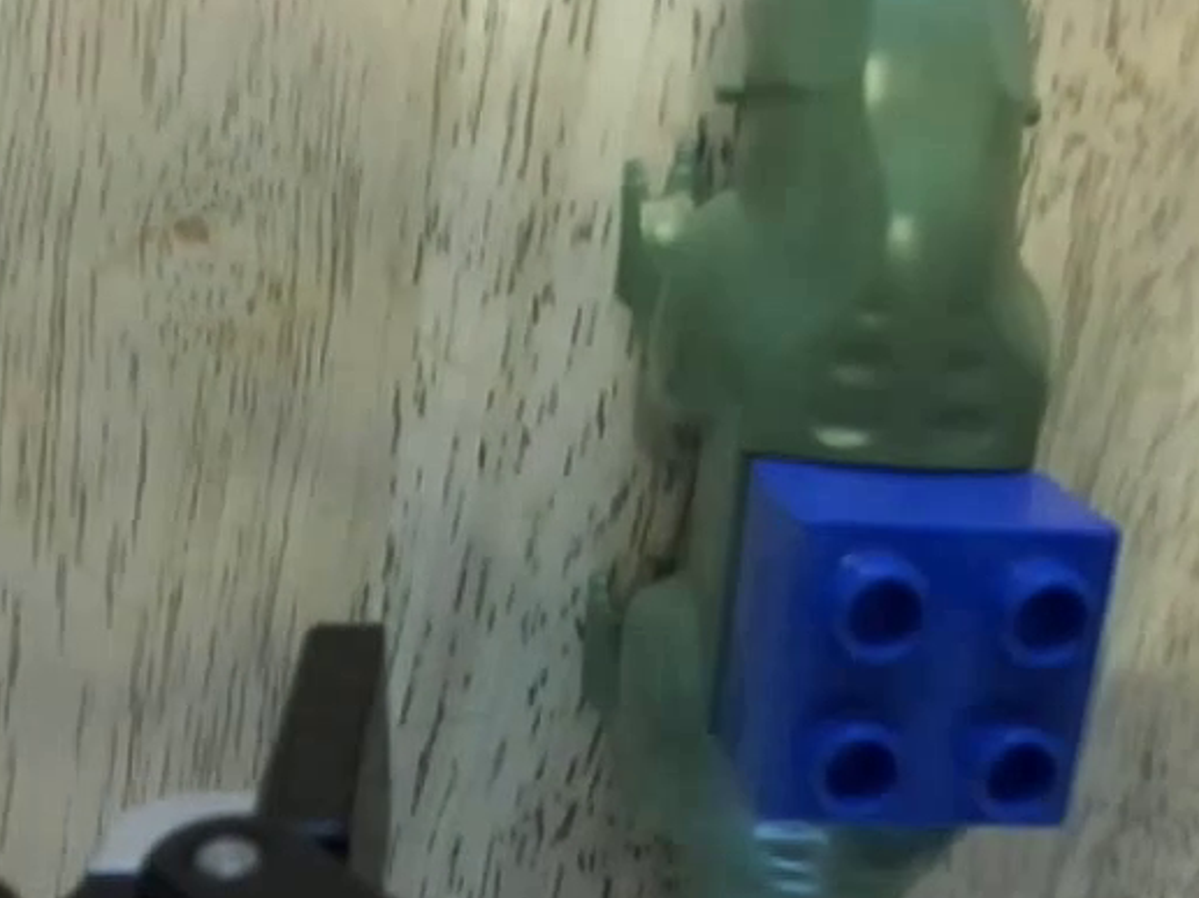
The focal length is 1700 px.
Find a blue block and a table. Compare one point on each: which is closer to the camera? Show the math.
Blue block: pixel (924, 653), depth ≈ 16.5 cm
Table: pixel (82, 328), depth ≈ 22.0 cm
Depths: 16.5 < 22.0
Closer to the camera: blue block
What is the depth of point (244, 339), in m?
0.223
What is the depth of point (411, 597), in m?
0.234
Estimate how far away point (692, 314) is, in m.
0.187
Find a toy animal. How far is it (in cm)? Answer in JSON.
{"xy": [870, 242], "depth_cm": 17.3}
